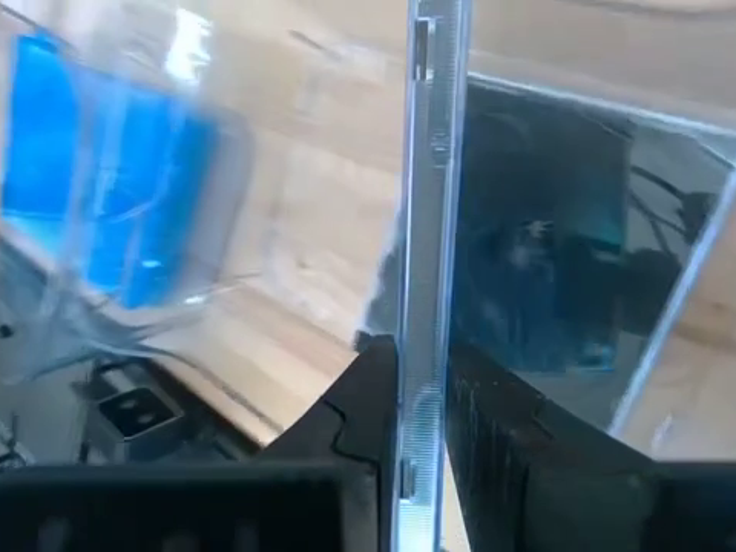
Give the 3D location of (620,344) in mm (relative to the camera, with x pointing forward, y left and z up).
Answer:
(199, -103, -28)

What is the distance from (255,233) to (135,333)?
0.128 m

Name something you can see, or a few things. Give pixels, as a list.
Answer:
- jewel case (434, 183)

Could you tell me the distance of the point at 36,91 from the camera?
0.354 m

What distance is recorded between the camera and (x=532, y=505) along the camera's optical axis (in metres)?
0.063

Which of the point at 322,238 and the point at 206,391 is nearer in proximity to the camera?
the point at 322,238

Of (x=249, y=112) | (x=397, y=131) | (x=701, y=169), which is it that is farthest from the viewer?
(x=249, y=112)

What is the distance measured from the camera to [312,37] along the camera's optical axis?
0.895 feet

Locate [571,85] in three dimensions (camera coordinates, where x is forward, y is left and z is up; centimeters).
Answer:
(20.3, -8.4, 7.9)

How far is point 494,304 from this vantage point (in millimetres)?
223

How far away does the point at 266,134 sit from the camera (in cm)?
29.9

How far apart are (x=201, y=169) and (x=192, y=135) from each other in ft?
0.072

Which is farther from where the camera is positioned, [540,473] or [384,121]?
[384,121]

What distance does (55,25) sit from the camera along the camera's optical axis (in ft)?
1.350

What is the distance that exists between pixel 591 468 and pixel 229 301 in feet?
0.990

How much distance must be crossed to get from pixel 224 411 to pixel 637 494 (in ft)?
1.089

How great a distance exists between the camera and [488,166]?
222 mm

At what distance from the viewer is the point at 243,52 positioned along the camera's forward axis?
0.303 metres
